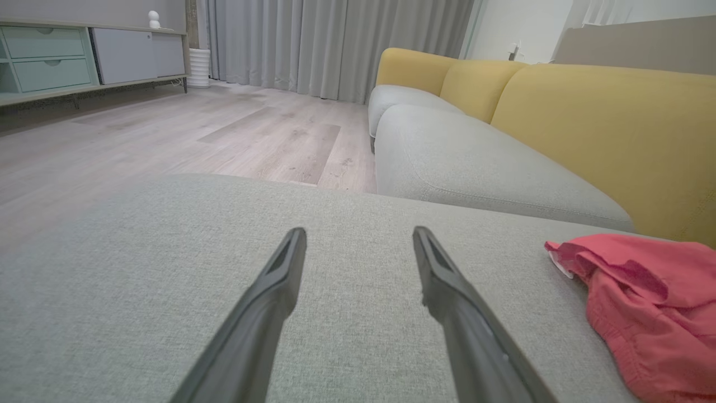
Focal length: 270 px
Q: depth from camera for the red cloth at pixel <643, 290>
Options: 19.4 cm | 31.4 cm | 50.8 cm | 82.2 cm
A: 19.4 cm
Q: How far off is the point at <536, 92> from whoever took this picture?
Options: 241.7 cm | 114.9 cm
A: 114.9 cm
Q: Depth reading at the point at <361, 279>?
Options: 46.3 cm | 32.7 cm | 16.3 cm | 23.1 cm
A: 23.1 cm
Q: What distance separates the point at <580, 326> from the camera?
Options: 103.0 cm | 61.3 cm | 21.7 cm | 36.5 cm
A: 21.7 cm
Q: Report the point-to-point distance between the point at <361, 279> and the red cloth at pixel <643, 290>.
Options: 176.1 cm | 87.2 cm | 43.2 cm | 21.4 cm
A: 21.4 cm
